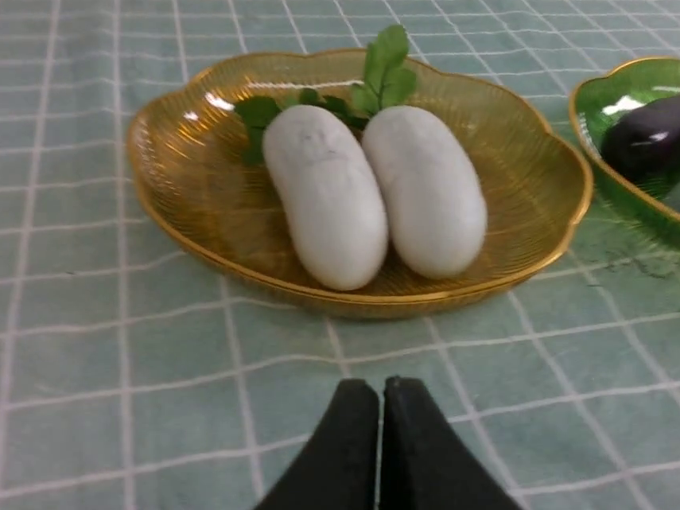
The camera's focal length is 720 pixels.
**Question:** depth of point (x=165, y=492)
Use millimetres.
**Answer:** 270mm

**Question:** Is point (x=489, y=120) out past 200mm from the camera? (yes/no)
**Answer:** yes

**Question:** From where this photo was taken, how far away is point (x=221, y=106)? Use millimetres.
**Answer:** 441mm

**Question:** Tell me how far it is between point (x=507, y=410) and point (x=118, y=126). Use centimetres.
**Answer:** 30.4cm

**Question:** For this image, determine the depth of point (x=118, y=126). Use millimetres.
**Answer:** 465mm

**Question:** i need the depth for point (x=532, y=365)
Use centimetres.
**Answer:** 32.7cm

